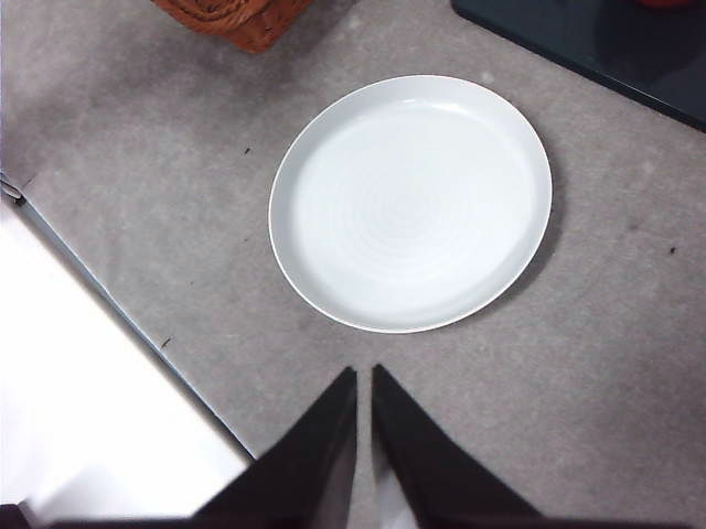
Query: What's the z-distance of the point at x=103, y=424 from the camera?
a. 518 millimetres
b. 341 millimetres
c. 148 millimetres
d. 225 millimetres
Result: b.
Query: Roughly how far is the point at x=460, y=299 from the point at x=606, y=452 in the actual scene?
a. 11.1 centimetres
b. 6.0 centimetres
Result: a.
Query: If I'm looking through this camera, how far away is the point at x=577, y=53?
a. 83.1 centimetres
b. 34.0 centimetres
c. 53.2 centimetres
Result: b.
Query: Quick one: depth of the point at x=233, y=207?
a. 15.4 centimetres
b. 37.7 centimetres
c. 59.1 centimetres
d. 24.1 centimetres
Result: b.
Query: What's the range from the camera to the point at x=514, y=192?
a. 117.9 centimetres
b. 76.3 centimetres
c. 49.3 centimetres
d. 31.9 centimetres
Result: d.
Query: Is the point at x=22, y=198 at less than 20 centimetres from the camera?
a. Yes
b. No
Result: b.
